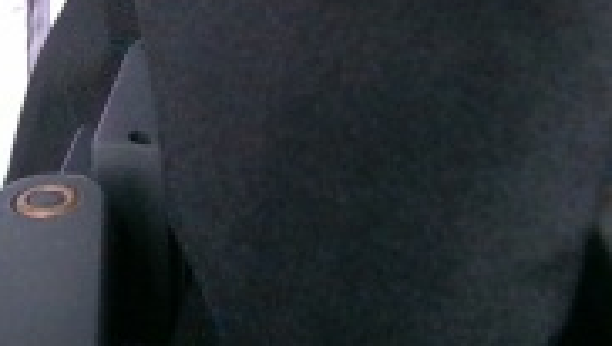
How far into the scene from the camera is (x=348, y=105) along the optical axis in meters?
0.07

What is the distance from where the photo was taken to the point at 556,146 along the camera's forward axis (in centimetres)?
6.8

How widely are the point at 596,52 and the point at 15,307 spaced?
56 millimetres

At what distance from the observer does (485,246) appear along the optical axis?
68 millimetres

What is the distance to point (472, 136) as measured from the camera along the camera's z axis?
2.64 inches

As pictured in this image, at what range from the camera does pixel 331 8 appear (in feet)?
0.22

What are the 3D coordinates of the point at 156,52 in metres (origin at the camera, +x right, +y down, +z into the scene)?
(-0.016, -0.013, 0.074)

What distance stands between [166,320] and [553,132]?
0.05 metres

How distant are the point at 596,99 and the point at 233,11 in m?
0.04

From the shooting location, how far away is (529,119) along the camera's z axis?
6.7cm

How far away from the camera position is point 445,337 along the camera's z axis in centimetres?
7.0

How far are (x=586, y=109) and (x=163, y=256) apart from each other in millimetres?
48

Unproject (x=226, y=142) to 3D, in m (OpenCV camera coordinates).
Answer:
(-0.008, -0.003, 0.072)

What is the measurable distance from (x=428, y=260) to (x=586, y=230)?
17mm

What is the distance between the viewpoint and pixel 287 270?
2.83 inches

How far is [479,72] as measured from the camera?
6.6 centimetres

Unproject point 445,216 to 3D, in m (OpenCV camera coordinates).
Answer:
(0.012, 0.004, 0.068)
